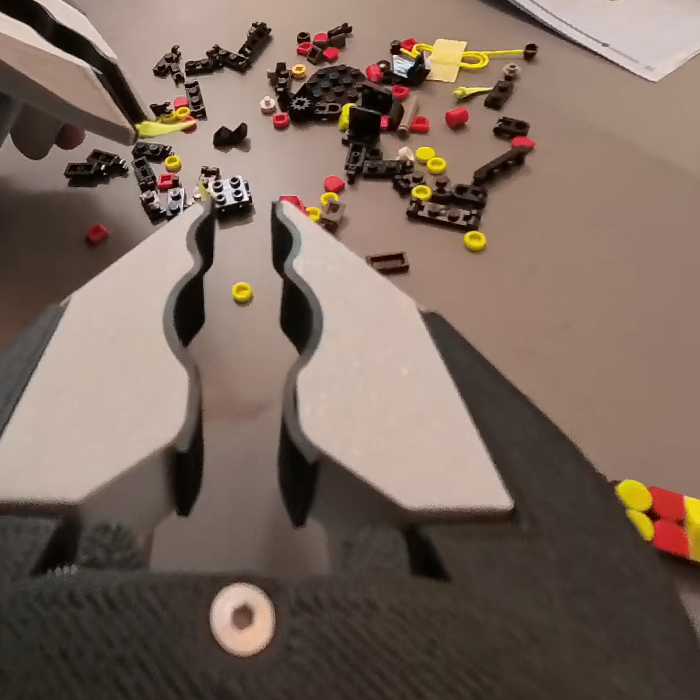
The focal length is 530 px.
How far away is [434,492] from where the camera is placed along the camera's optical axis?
7.2 centimetres

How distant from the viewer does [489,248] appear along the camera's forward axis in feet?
0.73

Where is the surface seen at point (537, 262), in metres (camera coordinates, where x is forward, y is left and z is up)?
(0.222, -0.070, 0.036)

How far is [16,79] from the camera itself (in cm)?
13.4

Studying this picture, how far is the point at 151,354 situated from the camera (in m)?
0.08

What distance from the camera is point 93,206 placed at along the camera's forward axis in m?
0.23

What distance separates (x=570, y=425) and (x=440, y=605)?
5.89 inches

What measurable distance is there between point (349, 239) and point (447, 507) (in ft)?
0.55

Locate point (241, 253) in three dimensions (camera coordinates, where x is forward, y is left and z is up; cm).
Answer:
(22.1, 4.7, 4.2)

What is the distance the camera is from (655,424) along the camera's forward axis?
197 mm

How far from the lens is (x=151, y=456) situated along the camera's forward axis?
69mm

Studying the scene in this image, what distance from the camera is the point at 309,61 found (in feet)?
0.90

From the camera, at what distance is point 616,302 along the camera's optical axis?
0.21m

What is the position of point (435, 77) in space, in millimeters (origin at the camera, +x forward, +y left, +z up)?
(266, -44, 141)
